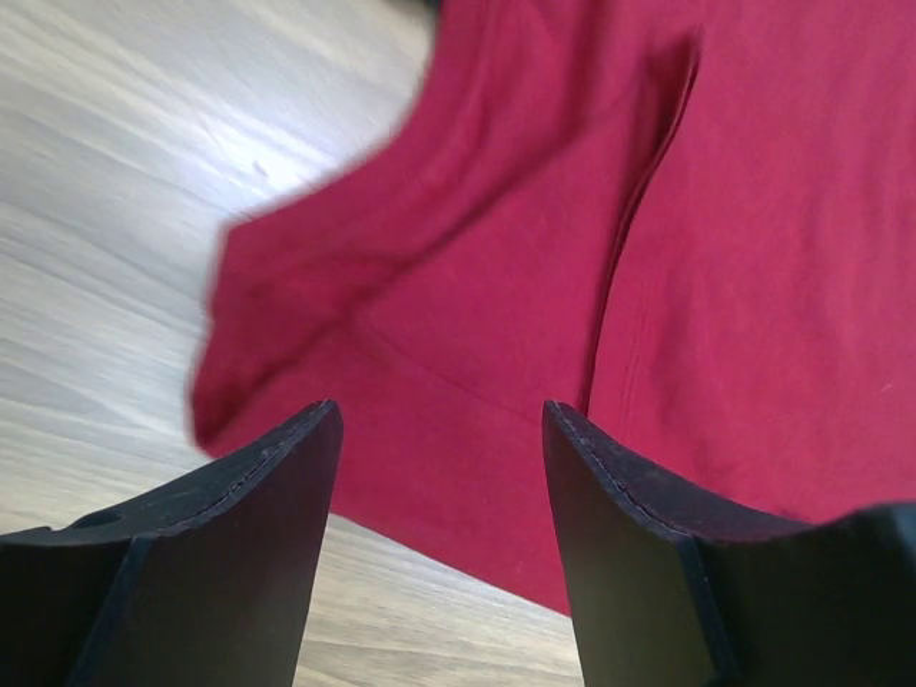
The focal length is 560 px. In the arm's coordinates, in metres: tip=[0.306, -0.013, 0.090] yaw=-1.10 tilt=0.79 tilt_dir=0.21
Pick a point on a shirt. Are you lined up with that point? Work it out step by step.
Shirt: at (601, 244)
Spot straight below the gripper: (398, 368)
Gap right in the picture ~ 0.087 m
Gap up in the picture ~ 0.049 m
Picture right, in the arm's axes = (cos(yaw), sin(yaw)) = (cos(-1.10), sin(-1.10)) = (0.454, -0.891)
Picture up, in the arm's axes = (-sin(yaw), cos(yaw)) = (0.891, 0.454)
Move = gap right * picture right + gap up * picture up = 0.087 * (0.454, -0.891) + 0.049 * (0.891, 0.454) = (0.083, -0.055) m
Goal = tip + move = (0.306, -0.013) + (0.083, -0.055) = (0.389, -0.068) m
Distance to move = sqrt(0.083**2 + (-0.055)**2) = 0.100 m
Lined up (within 0.02 m)? 0.100 >= 0.02, so no
